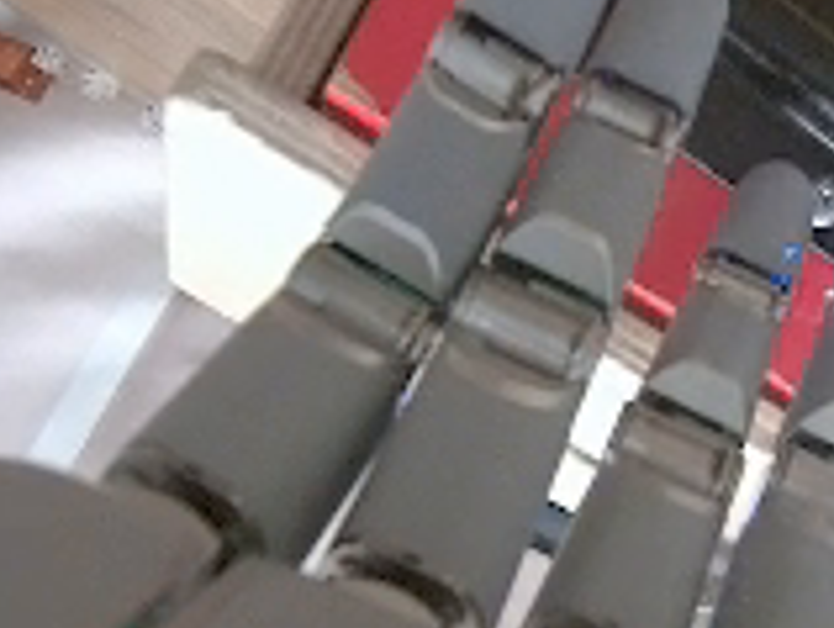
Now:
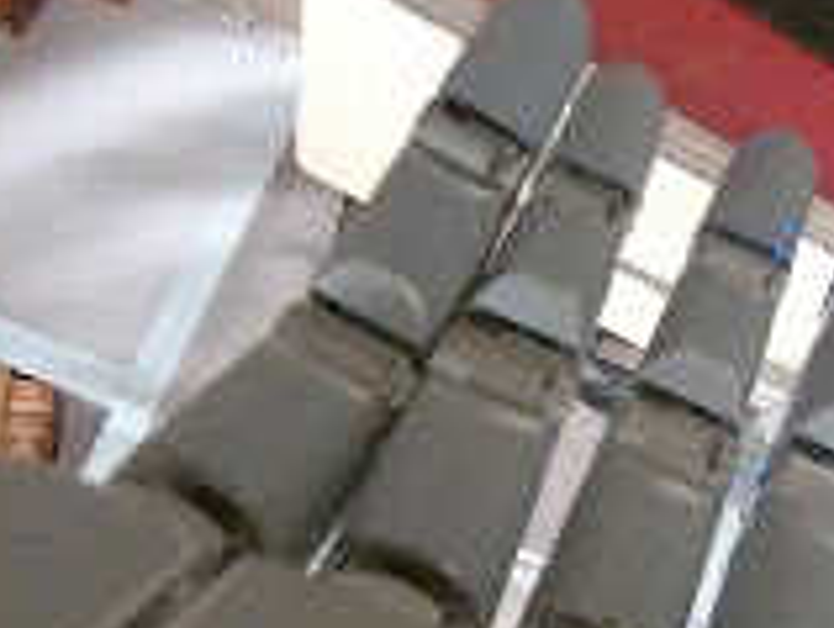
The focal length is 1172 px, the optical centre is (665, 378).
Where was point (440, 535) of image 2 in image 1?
on the gripper
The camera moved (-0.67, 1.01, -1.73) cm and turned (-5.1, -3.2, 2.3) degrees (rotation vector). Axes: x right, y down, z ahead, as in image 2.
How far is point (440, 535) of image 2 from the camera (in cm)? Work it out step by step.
Same point in image 1: it moves with the camera, so can't triangulate
Estimated depth ≈ 9.9 cm
